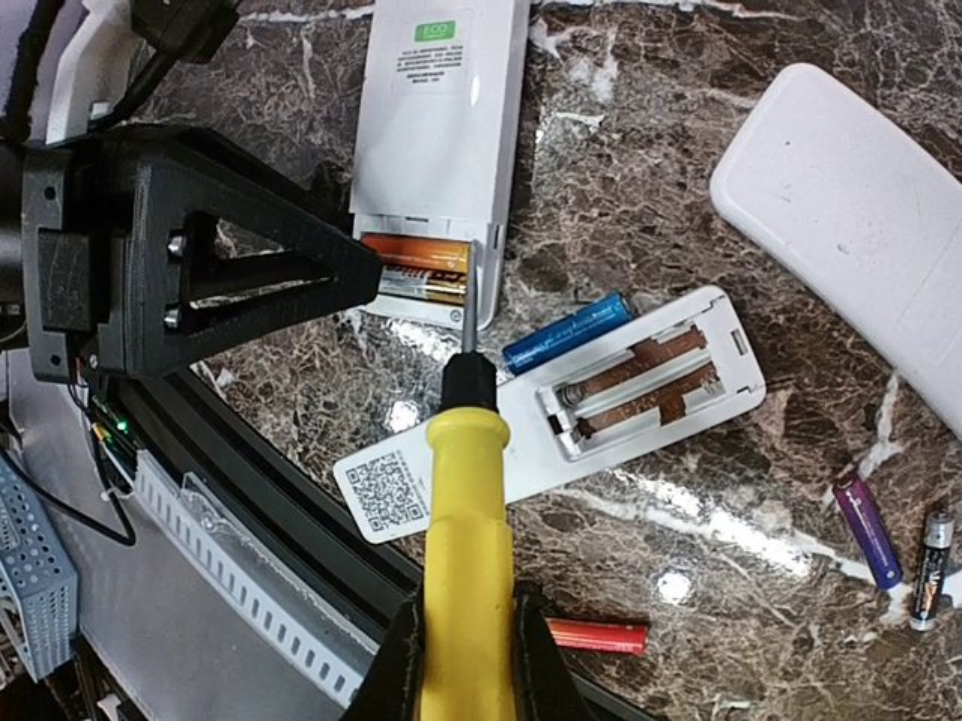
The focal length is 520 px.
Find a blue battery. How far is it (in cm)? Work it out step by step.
Pixel: (564, 329)
Edges: (506, 364), (625, 304)
Span in pixels = sqrt((625 - 506)^2 + (364 - 304)^2) = 133 px
Actual span: about 4.2 cm
Distance = focal length * actual span / span in pixels = 520 * 4.2 / 133 = 16.4 cm
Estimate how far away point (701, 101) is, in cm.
13.2
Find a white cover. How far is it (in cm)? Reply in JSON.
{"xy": [865, 212], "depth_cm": 10.3}
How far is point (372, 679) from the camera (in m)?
0.064
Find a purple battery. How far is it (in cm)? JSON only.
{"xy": [871, 529], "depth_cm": 11.7}
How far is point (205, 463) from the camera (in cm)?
26.1
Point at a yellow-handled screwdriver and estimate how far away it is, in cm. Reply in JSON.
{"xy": [457, 511], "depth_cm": 9.4}
